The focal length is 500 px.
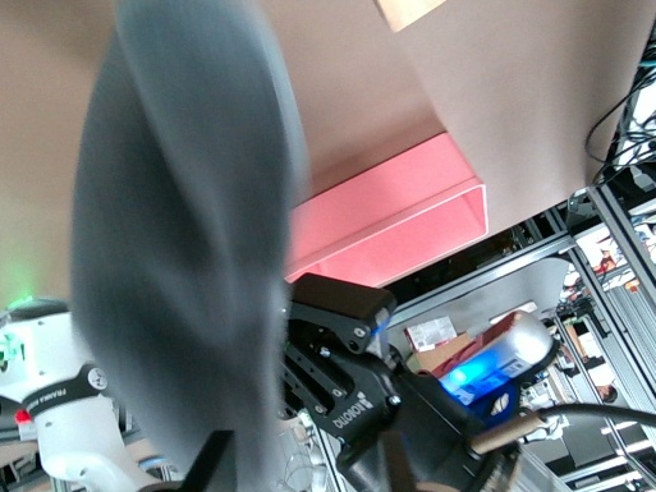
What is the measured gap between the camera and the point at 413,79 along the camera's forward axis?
611 millimetres

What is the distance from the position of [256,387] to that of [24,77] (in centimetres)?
37.2

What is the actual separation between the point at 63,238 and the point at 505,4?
601mm

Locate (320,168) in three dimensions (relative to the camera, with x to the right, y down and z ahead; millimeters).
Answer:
(-11, -111, 717)

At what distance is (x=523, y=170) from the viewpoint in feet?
3.328

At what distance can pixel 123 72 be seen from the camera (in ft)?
0.716

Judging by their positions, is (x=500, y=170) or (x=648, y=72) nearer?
(x=648, y=72)

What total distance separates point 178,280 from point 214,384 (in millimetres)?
44

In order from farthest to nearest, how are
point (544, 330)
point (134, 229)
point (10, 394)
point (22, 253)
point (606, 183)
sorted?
point (606, 183), point (10, 394), point (22, 253), point (544, 330), point (134, 229)

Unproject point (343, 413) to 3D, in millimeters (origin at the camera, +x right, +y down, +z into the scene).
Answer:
(9, 100, 290)

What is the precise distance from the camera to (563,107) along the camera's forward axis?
825 millimetres

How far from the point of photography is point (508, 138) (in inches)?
33.73

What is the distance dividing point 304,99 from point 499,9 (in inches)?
9.26

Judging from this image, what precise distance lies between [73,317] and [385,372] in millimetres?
162

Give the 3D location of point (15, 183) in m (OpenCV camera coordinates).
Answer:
(-0.326, -0.065, 0.526)

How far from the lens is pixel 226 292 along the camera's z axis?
0.196 metres

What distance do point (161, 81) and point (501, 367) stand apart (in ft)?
0.741

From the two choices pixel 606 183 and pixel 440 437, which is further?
pixel 606 183

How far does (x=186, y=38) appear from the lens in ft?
0.686

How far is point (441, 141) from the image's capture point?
749mm

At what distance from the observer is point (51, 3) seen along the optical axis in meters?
0.374

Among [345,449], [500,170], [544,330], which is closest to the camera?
[544,330]

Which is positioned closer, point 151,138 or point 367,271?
point 151,138
